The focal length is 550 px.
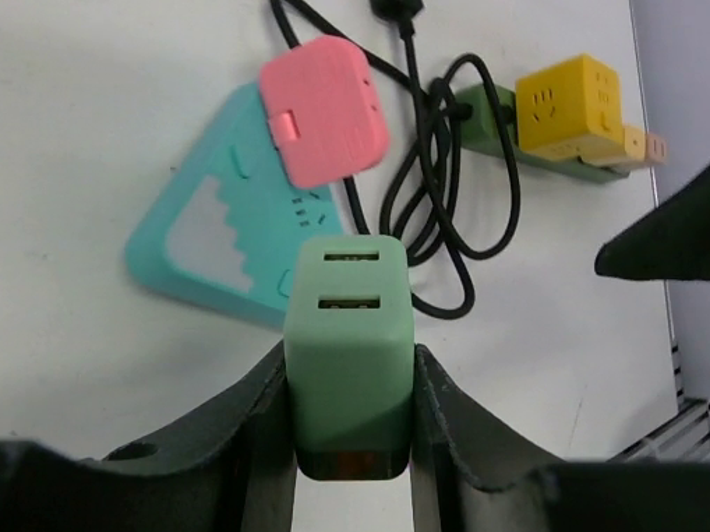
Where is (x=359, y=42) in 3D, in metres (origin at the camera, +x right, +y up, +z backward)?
(0.003, 0.152, -0.378)

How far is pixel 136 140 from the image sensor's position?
27.9 cm

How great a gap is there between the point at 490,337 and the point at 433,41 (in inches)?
9.32

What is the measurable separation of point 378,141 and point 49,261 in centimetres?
15.9

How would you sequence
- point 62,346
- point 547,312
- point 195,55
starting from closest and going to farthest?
1. point 62,346
2. point 195,55
3. point 547,312

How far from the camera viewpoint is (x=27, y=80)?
9.91 inches

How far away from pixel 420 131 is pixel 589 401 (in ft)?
1.070

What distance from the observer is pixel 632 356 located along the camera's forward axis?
23.13 inches

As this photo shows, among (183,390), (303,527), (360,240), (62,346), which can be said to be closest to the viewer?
(303,527)

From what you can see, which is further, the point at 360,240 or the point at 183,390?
the point at 183,390

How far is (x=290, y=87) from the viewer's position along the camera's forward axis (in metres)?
0.271

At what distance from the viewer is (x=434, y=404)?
0.098 metres

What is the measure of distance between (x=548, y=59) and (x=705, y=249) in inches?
15.15

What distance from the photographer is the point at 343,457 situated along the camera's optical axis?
72 millimetres

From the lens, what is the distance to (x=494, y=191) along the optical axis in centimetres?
45.9

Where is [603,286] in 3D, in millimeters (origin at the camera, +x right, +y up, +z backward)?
(261, -22, -561)

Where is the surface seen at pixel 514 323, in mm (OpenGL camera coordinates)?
(136, -49, -457)

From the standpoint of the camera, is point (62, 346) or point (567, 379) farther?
point (567, 379)

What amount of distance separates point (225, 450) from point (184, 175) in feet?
0.671

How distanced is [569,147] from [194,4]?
0.935ft

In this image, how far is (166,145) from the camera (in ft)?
0.944

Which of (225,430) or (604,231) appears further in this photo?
(604,231)

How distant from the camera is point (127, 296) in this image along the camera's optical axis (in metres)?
0.268
